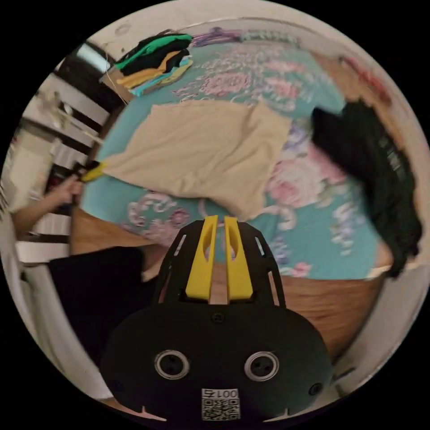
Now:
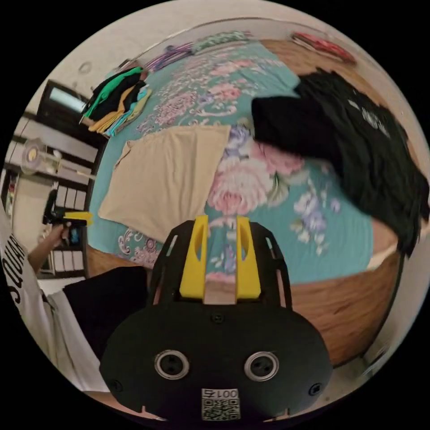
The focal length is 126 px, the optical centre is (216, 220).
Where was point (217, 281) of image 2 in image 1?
hidden
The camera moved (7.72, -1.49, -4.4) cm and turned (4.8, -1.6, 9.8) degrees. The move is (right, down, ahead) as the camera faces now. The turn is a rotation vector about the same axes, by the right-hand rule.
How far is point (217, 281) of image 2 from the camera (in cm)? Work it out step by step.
Same point in image 1: hidden, so can't triangulate
Estimated depth ≈ 24.7 cm
